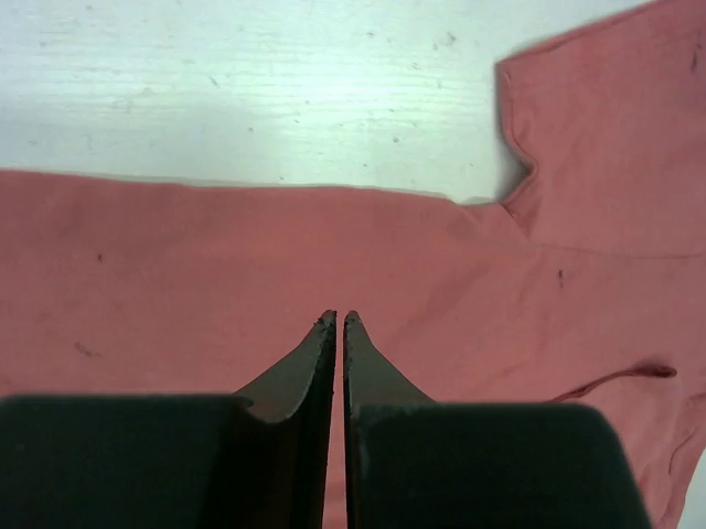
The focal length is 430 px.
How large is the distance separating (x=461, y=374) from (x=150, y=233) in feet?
0.671

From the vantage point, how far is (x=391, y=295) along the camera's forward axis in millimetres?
253

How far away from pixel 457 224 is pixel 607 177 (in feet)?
0.346

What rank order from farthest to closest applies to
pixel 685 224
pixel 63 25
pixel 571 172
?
1. pixel 685 224
2. pixel 571 172
3. pixel 63 25

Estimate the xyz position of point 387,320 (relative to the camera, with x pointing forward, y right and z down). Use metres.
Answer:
(0.257, 0.016, 0.031)

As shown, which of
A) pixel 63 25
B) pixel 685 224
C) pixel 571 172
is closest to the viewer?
pixel 63 25

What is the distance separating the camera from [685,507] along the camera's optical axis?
0.396 m

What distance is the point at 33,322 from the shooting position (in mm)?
211

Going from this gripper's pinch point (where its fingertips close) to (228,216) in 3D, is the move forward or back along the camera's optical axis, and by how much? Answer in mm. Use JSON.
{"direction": "forward", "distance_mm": 70}

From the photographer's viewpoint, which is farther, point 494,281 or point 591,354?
point 591,354

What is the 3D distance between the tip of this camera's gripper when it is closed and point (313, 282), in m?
0.094

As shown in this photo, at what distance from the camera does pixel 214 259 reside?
0.730 ft

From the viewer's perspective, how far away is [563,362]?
0.987 feet

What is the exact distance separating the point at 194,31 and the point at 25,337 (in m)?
0.170

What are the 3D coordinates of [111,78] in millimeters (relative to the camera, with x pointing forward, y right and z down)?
(188, -110, -84)

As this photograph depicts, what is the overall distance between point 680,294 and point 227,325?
313 millimetres

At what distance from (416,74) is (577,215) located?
5.37 inches

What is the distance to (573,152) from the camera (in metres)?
0.254

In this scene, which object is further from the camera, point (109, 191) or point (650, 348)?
point (650, 348)

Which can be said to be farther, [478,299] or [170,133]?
[478,299]

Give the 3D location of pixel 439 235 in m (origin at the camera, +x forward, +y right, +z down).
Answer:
(0.248, 0.046, -0.019)

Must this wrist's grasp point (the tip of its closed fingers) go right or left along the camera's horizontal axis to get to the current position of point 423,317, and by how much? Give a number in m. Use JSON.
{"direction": "right", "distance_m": 0.046}

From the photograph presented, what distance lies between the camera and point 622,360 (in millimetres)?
312

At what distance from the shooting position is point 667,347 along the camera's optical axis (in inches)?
12.43

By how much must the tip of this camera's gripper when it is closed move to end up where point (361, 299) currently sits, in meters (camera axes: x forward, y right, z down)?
(0.101, 0.009, -0.006)

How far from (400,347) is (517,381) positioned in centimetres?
9.5

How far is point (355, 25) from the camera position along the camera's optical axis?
8.09 inches
